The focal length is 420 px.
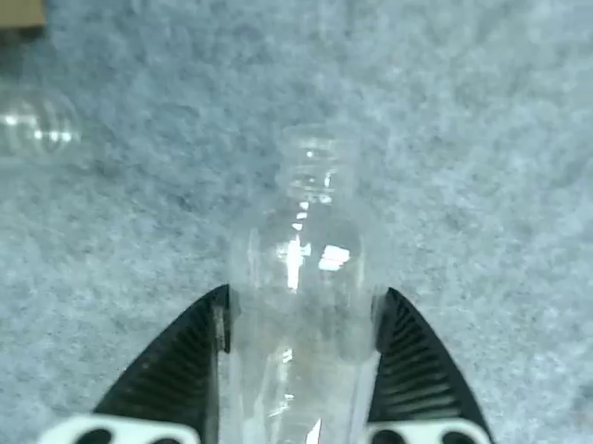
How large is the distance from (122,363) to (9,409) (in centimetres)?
5.8

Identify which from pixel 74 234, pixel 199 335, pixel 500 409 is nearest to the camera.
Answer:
pixel 199 335

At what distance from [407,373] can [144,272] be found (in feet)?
0.293

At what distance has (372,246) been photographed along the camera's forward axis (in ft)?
0.400

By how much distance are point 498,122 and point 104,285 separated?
0.428ft

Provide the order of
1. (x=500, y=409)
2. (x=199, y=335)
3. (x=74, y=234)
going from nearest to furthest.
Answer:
1. (x=199, y=335)
2. (x=74, y=234)
3. (x=500, y=409)

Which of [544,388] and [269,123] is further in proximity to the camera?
[544,388]

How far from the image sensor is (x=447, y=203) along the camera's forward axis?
12.2 cm

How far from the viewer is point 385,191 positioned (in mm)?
121

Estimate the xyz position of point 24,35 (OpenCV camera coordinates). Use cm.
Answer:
(-7.3, -4.8, 10.7)

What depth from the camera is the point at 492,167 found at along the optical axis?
0.117 meters

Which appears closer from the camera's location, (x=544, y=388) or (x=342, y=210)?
(x=342, y=210)

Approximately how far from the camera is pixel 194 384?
0.087 metres

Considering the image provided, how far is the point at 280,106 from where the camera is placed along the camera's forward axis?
0.112 meters

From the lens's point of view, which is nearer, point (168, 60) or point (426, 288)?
point (168, 60)

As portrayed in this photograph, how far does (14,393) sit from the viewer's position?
0.534 ft

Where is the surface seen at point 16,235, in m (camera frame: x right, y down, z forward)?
(-0.092, 0.004, 0.132)

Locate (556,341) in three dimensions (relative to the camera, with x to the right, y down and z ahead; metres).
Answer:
(0.084, 0.040, 0.141)

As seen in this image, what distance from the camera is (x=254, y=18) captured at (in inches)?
4.07

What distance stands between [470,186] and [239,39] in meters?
0.074

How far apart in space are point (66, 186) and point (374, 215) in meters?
0.092

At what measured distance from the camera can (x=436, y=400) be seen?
8.3cm

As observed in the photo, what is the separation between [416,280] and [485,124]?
51 millimetres
